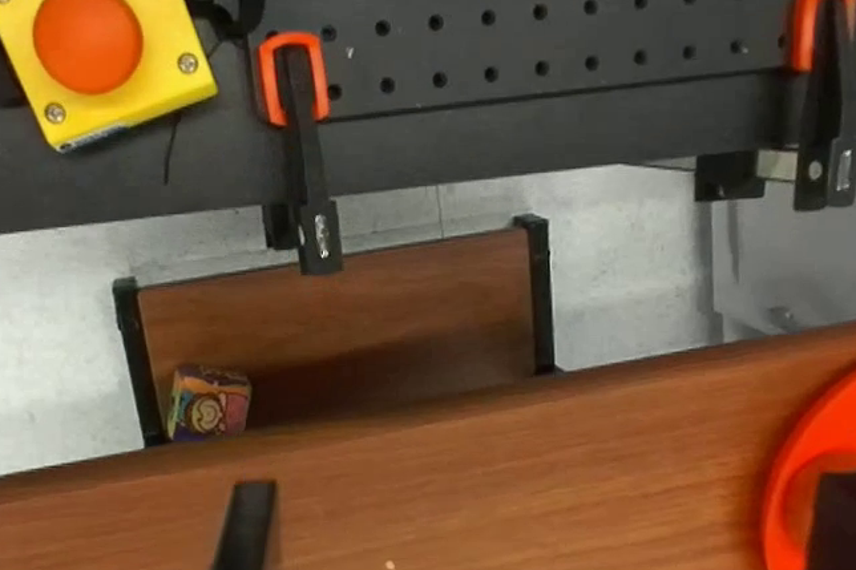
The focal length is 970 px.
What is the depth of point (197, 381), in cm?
111.1
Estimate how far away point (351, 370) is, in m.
1.212
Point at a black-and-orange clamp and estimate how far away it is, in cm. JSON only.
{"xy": [299, 221], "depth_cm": 45.4}
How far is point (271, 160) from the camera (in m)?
0.463
